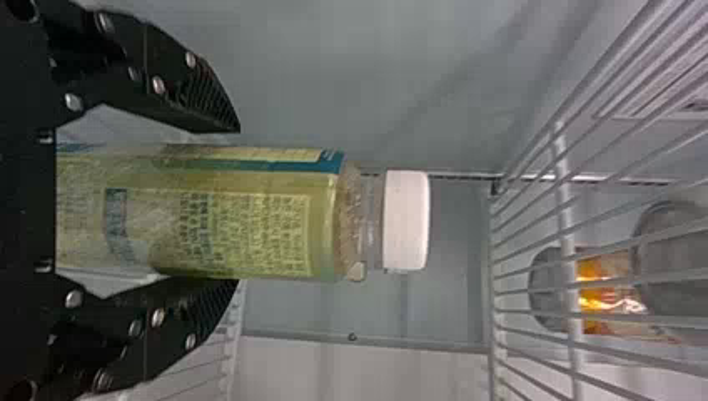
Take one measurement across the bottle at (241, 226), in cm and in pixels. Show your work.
Physical size ≈ 5.0 cm
Opposite edges: (241, 278), (243, 148)
Size in pixels = √((243 - 241)² + (278 - 148)²) = 130 px
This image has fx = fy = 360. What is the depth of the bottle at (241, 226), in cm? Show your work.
Depth = focal length · physical size / size in pixels = 360 · 5.0 / 130 = 13.8 cm
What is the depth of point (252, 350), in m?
0.397
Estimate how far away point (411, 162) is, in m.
0.393
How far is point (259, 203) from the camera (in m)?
0.127
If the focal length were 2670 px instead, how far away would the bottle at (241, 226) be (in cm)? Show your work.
Depth = focal length · physical size / size in pixels = 2670 · 5.0 / 130 = 102.7 cm
